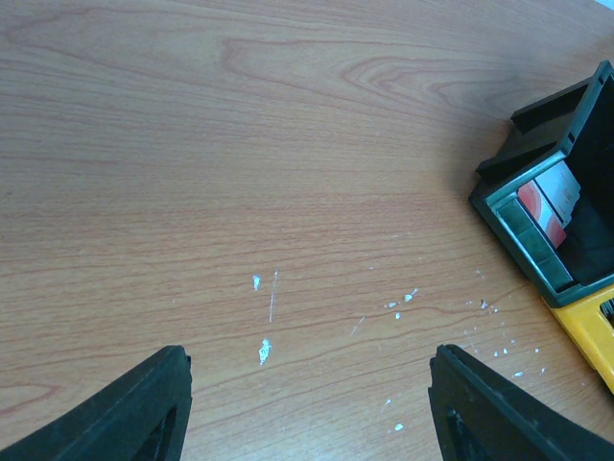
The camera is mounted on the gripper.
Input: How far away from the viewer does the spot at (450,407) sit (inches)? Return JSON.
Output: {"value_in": 3.3}
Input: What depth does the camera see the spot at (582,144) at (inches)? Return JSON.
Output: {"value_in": 14.5}
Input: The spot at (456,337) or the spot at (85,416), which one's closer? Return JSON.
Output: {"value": "spot at (85,416)"}
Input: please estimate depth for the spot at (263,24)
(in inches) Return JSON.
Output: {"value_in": 9.8}
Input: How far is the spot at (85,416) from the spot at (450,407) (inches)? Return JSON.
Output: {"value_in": 2.9}
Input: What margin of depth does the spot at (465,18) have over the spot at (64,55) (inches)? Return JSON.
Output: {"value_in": 7.3}
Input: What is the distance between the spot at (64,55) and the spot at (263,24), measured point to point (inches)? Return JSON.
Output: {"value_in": 4.9}
